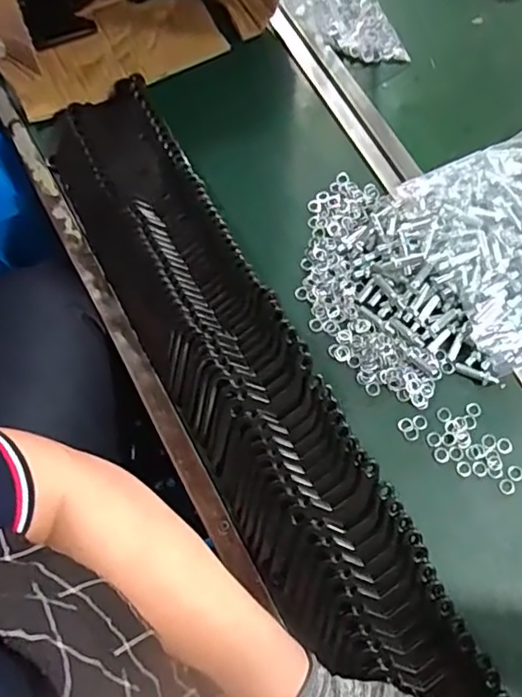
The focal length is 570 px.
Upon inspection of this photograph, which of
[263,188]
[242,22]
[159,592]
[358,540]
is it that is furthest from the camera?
[242,22]

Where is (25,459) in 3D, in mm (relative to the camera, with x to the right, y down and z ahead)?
(-128, 63, 329)

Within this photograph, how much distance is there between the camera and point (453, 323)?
478 millimetres

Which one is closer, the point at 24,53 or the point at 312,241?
the point at 312,241

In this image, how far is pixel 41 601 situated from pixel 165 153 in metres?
0.39

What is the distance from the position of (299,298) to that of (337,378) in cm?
8.3

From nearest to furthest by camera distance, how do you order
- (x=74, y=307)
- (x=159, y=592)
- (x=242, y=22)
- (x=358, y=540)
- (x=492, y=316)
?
1. (x=159, y=592)
2. (x=358, y=540)
3. (x=492, y=316)
4. (x=74, y=307)
5. (x=242, y=22)

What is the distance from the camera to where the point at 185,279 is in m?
0.49

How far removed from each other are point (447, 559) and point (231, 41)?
0.56m

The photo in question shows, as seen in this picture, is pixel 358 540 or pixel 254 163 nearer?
pixel 358 540

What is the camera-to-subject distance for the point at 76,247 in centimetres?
54.5

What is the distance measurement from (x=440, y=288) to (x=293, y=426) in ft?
0.58

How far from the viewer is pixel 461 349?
0.47 meters

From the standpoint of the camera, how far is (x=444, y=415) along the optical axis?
0.46 meters

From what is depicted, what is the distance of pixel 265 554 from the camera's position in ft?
1.40

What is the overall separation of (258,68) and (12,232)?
1.027 feet

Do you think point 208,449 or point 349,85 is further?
point 349,85

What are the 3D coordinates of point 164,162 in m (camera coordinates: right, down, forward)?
(-0.080, -0.161, 0.526)

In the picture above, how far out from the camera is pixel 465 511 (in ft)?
1.43

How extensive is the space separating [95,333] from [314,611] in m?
0.30

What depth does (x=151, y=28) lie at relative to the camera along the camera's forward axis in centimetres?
64.0

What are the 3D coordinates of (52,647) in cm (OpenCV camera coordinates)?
(-7.9, 11.6, 22.4)

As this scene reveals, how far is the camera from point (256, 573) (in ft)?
1.41
